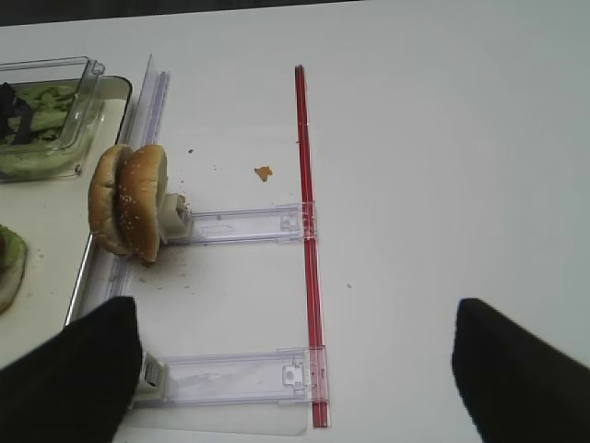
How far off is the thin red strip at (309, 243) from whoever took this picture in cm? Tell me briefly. 39.4 centimetres.
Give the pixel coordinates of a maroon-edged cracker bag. I can't see the maroon-edged cracker bag here.
